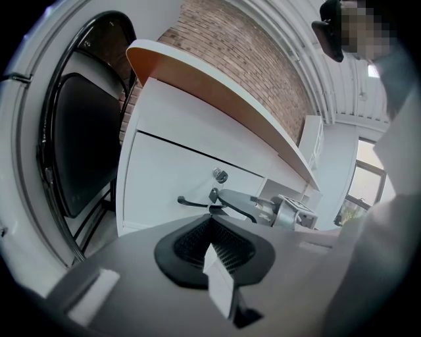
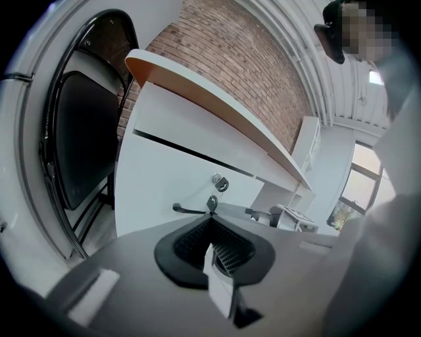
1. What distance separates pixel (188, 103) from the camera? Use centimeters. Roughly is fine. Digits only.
15
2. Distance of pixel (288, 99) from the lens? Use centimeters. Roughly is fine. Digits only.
102
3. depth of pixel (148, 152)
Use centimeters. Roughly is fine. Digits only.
15
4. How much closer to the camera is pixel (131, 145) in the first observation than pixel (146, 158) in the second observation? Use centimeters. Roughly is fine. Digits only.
3
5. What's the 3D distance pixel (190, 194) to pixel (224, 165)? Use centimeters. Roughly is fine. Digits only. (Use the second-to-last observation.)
8
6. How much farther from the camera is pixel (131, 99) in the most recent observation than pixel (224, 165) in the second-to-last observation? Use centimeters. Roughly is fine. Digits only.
26
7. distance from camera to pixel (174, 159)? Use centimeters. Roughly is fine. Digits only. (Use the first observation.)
15
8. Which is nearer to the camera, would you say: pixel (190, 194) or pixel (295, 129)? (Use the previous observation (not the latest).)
pixel (190, 194)
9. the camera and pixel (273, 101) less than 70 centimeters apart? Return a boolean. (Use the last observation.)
false
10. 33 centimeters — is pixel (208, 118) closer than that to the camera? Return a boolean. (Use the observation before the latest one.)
true
